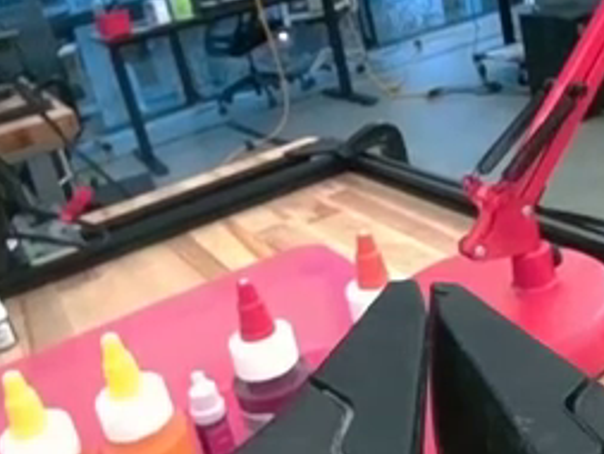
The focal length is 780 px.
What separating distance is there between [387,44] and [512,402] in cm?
452.6

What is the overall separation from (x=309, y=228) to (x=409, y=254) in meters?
0.129

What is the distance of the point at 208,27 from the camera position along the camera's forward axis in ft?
13.626

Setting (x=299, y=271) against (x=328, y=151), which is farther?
(x=328, y=151)

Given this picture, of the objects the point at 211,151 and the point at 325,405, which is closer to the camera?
the point at 325,405

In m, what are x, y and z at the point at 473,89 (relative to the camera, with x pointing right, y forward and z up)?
(0.877, 3.879, 0.699)

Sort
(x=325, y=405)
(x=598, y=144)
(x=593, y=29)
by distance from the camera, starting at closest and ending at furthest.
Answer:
(x=325, y=405), (x=593, y=29), (x=598, y=144)

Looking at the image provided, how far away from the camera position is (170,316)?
466mm

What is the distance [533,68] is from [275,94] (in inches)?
59.75

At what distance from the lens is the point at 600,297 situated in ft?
1.357

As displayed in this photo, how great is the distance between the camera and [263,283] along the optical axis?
481 millimetres

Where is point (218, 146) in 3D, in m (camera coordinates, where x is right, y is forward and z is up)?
(-0.392, 3.759, 0.386)

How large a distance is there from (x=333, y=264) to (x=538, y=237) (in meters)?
0.124

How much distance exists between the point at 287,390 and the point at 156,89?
405.2 centimetres

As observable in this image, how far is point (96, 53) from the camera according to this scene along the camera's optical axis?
4.098 meters

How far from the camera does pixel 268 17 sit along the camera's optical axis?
166.42 inches

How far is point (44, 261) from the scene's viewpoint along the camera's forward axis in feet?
2.387

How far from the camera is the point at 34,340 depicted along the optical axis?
0.624m

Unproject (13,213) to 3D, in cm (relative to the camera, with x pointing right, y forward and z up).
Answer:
(-27.0, 75.5, 1.3)

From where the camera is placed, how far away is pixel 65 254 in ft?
2.407

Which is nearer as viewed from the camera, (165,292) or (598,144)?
(165,292)

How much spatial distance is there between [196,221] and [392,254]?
0.815 feet

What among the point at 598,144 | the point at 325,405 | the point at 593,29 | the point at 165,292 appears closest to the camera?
the point at 325,405
